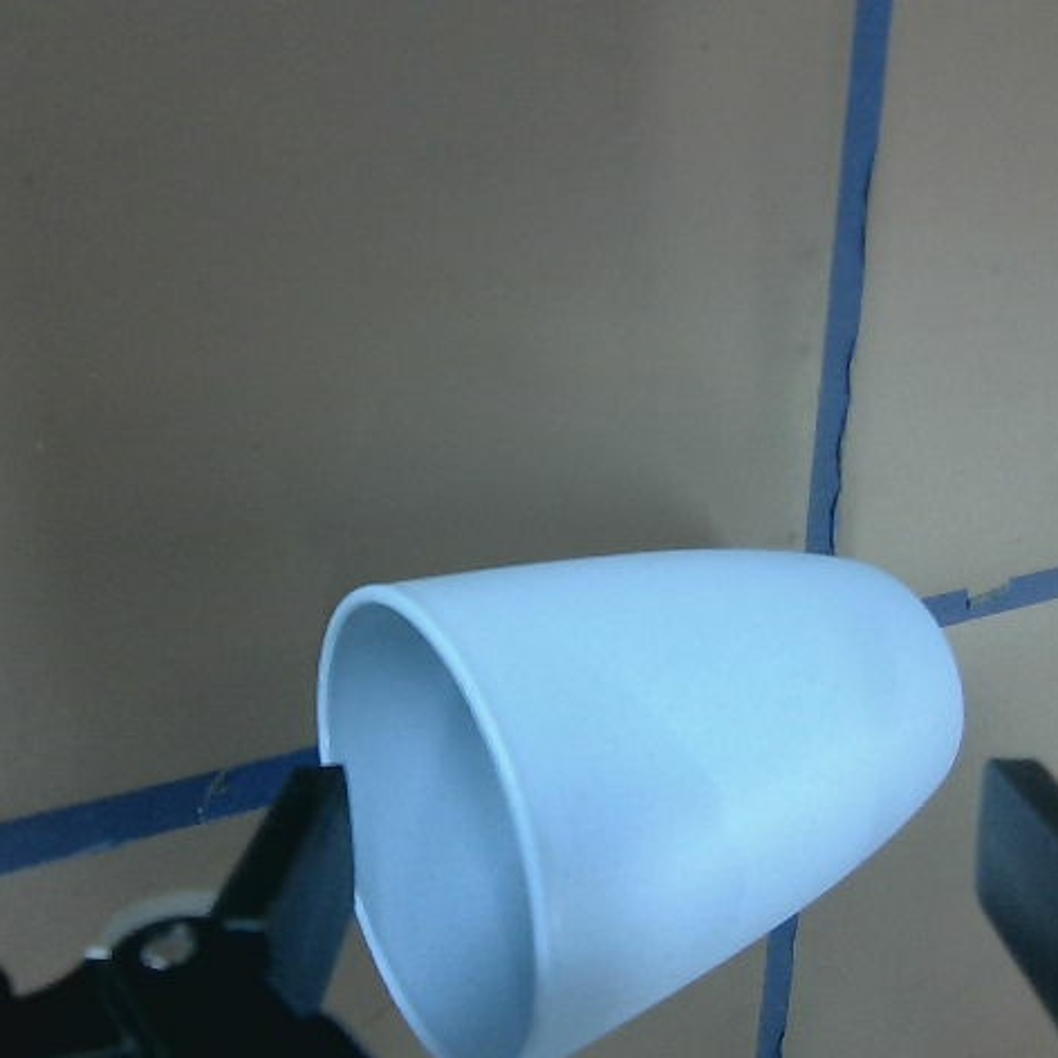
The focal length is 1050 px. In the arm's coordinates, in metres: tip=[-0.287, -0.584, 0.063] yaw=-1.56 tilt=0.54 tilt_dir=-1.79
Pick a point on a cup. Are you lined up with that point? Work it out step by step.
Cup: at (617, 760)
Where the gripper would land: (663, 789)
Gap right in the picture ≈ -0.013 m
Gap up in the picture ≈ 0.013 m
Picture right, in the arm's axes = (cos(yaw), sin(yaw)) = (cos(-1.56), sin(-1.56)) = (0.011, -1.000)
Picture up, in the arm's axes = (-sin(yaw), cos(yaw)) = (1.000, 0.011)
Move = gap right · picture right + gap up · picture up = -0.013 · (0.011, -1.000) + 0.013 · (1.000, 0.011) = (0.013, 0.013) m
Goal = tip + move = (-0.287, -0.584) + (0.013, 0.013) = (-0.274, -0.571) m
Distance to move = √(0.013² + 0.013²) = 0.018 m
Lined up (within 0.02 m)? 0.018 < 0.02, so yes
